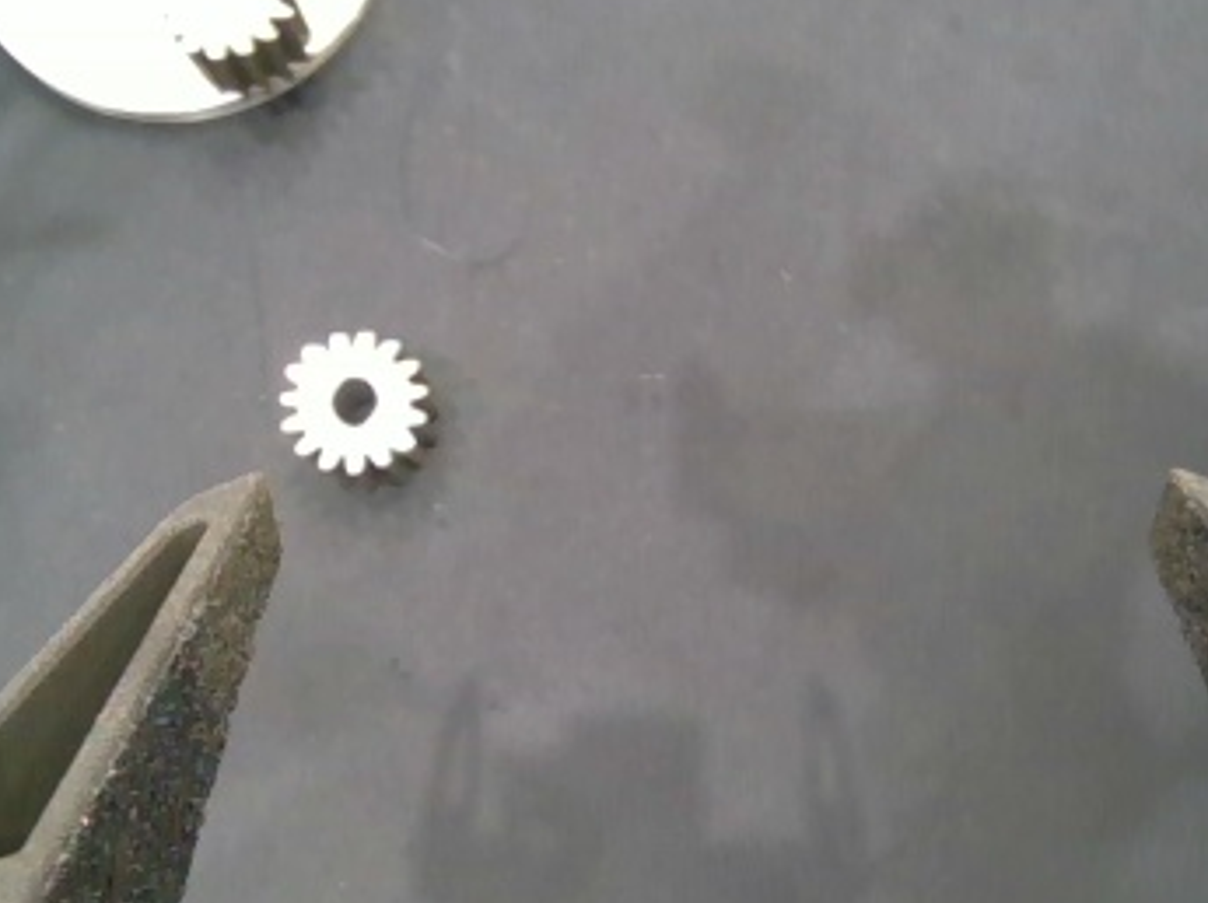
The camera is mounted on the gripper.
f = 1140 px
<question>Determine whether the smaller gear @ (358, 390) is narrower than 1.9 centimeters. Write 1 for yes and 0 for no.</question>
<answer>0</answer>
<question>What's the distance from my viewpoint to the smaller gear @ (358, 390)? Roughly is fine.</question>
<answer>About 13 inches from the camera.</answer>
